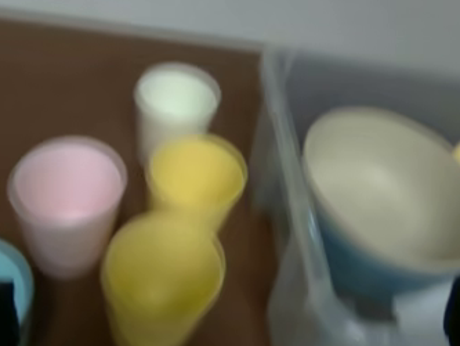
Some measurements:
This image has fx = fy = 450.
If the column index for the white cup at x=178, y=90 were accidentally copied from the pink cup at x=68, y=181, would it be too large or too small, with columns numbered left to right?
too small
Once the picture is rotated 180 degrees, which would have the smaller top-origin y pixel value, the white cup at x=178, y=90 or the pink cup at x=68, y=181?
the pink cup
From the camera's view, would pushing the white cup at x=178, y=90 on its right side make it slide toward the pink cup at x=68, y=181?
yes
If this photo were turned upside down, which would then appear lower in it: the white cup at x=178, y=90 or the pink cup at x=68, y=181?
the white cup
